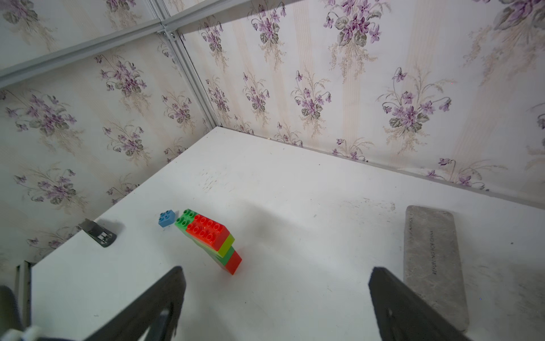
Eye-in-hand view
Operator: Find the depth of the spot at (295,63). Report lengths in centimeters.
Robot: 49.6 cm
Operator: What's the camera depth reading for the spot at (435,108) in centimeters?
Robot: 36.9 cm
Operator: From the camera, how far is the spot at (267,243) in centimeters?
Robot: 40.6 cm
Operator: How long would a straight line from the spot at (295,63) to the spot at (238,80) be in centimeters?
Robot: 25.0 cm
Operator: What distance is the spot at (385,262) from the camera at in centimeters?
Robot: 32.4 cm
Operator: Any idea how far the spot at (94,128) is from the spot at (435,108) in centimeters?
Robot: 94.0 cm
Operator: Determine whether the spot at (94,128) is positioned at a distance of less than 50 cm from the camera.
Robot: nope
